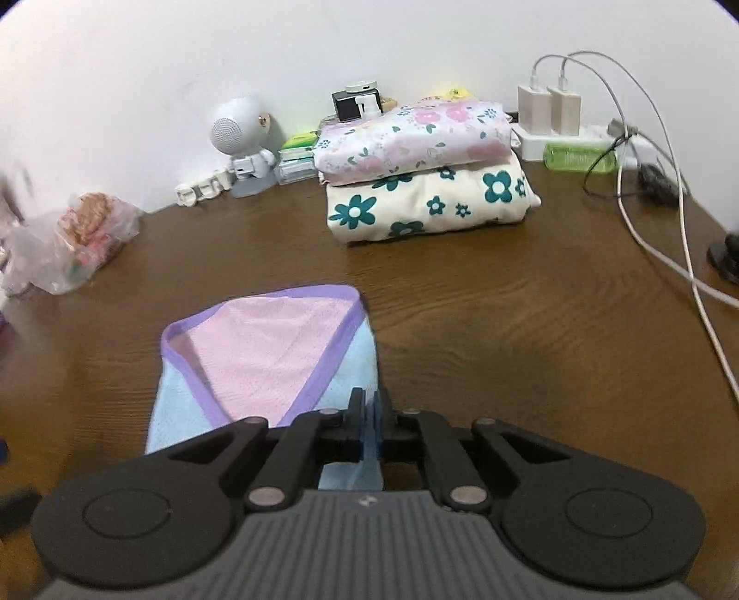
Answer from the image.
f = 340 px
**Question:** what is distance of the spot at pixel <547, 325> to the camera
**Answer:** Around 19.6cm

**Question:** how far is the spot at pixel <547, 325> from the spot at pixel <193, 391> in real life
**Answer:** Around 23.6cm

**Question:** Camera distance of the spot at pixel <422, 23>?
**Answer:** Around 32.2cm

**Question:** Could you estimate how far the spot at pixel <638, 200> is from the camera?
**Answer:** Around 26.8cm

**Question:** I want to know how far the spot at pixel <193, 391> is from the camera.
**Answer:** Around 21.1cm

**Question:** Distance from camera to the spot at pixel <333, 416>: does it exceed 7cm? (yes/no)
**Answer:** Yes

